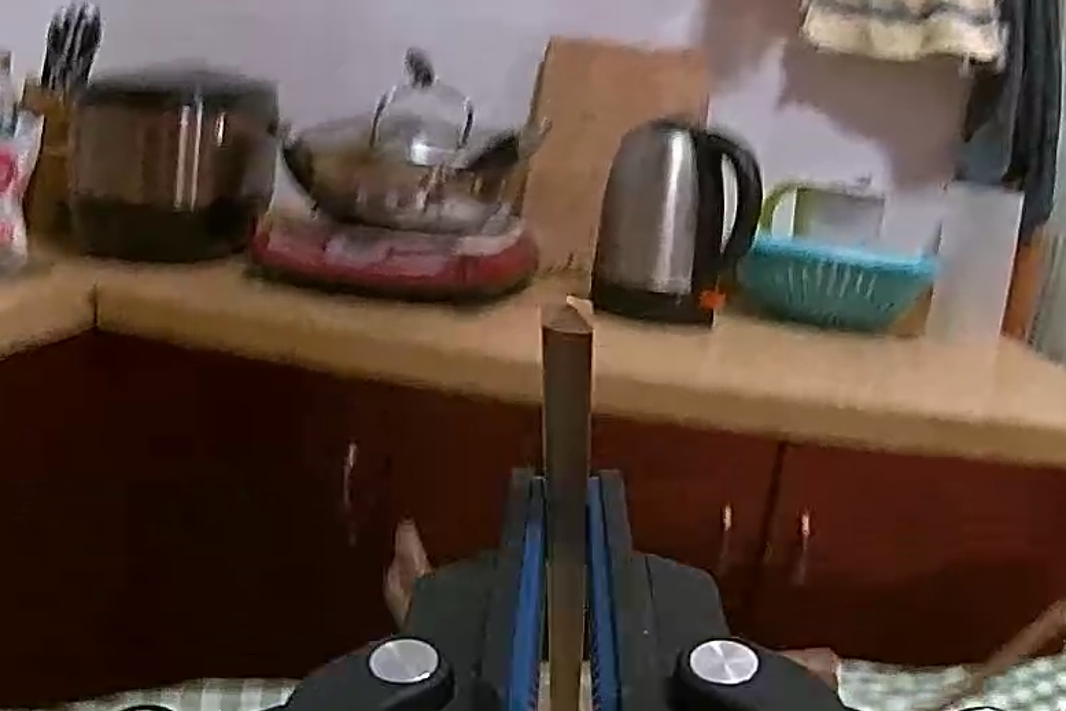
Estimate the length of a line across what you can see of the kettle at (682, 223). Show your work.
Real size ≈ 17.6 cm
Edge pixels: (601, 208), (752, 237)
Size in pixels = √((752 − 601)² + (237 − 208)²) = 154 px
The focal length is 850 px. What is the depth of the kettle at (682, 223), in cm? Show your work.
Distance = focal length × real size ÷ size in pixels = 850 × 17.6 ÷ 154 = 97.1 cm
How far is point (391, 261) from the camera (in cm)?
89.5
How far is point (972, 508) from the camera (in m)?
0.73
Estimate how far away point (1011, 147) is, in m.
1.10
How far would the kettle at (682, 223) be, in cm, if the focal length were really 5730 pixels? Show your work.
Distance = focal length × real size ÷ size in pixels = 5730 × 17.6 ÷ 154 = 654.9 cm
